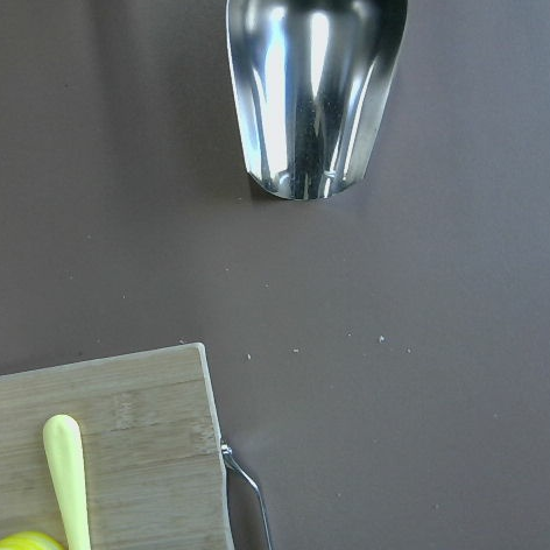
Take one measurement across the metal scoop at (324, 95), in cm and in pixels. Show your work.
True size ≈ 8.8 cm
Opposite edges: (233, 95), (388, 95)
Size in the image = 388 − 233 = 155 px
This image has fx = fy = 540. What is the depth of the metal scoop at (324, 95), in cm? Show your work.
Distance = focal length × true size ÷ size in the image = 540 × 8.8 ÷ 155 = 30.7 cm
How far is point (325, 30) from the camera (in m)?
0.305
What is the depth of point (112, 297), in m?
0.341
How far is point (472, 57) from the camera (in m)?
0.319
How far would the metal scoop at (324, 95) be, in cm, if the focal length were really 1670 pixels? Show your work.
Distance = focal length × true size ÷ size in the image = 1670 × 8.8 ÷ 155 = 94.8 cm
